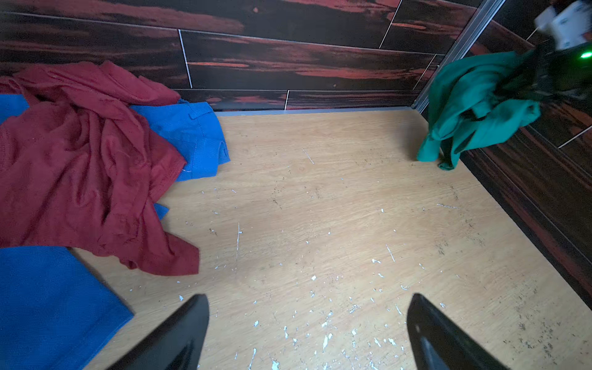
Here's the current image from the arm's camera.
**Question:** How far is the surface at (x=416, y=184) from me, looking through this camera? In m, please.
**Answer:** 0.524

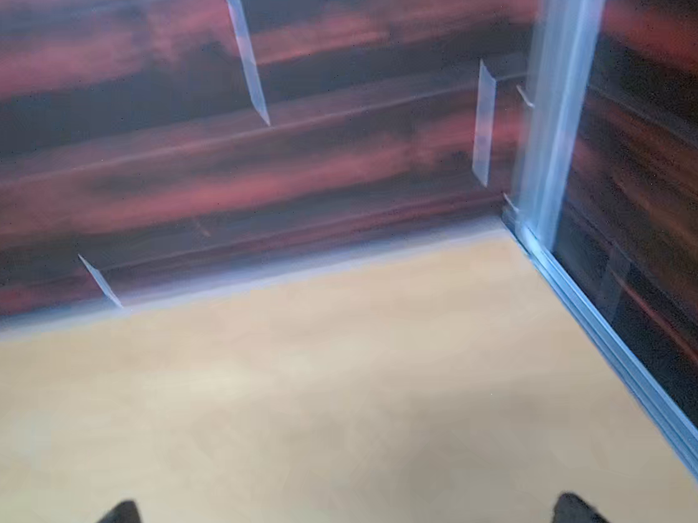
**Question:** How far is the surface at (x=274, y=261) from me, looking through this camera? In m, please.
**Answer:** 0.470

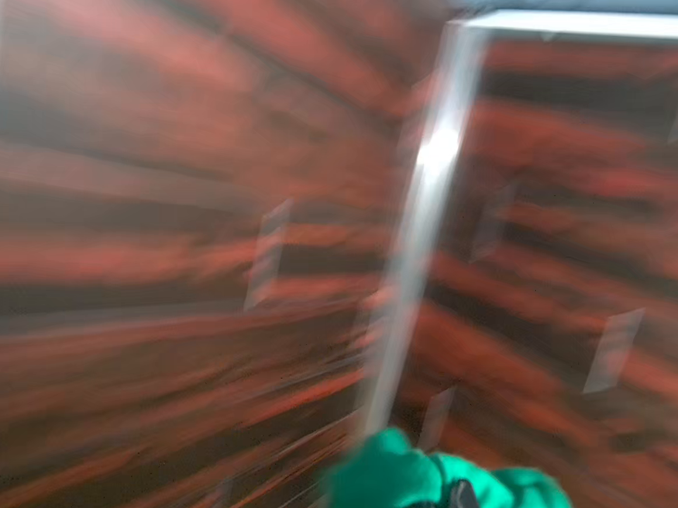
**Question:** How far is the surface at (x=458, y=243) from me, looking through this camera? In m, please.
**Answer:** 0.655

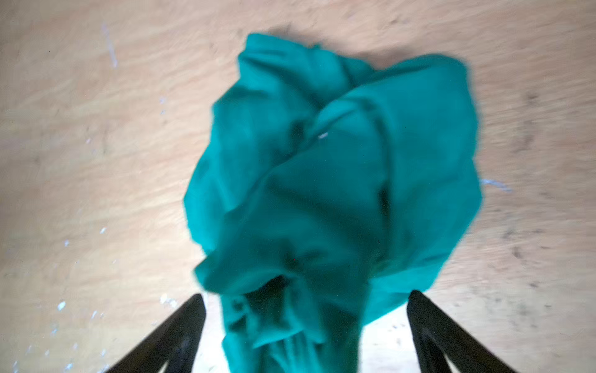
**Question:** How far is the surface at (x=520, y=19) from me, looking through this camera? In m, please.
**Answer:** 0.153

